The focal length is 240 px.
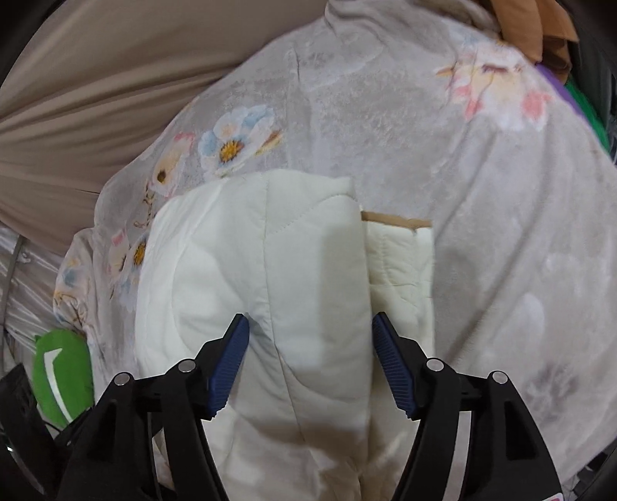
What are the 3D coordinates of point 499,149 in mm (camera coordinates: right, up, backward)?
(194, 112, -167)

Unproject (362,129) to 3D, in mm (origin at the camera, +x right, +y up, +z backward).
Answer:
(63, 156, -253)

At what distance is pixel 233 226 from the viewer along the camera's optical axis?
117 millimetres

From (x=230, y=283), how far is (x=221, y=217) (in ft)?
0.122

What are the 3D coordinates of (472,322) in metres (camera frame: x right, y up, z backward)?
(0.125, -0.048, -0.150)

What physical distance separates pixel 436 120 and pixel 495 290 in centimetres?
19.3

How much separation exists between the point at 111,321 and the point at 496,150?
2.639 feet

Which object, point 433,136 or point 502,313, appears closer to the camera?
point 502,313

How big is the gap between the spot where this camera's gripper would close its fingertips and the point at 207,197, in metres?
0.103

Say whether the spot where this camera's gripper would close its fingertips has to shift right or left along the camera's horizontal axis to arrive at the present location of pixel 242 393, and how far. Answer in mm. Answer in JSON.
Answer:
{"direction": "left", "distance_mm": 32}

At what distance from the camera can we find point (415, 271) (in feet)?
0.359

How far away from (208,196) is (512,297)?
0.237 m

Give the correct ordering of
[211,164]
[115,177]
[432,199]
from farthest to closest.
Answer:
[115,177] > [211,164] > [432,199]

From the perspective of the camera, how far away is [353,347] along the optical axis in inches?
3.75

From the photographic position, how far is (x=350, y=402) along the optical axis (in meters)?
0.089

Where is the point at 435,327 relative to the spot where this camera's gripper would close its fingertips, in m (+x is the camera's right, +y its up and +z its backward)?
(0.096, -0.017, -0.034)

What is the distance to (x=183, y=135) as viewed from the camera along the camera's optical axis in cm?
42.9

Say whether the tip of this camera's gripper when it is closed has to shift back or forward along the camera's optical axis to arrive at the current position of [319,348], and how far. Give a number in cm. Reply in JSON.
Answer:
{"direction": "back", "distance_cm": 3.5}

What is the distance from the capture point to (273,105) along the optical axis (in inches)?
13.38

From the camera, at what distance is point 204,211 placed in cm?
13.4

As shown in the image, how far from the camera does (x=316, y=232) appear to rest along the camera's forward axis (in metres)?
0.104

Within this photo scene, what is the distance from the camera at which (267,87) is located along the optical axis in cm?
35.5

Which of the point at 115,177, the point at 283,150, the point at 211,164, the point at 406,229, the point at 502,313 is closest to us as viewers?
the point at 406,229

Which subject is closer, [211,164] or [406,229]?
[406,229]

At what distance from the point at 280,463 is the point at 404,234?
131 millimetres

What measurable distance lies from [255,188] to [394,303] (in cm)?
9.0

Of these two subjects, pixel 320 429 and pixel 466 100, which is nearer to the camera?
pixel 320 429
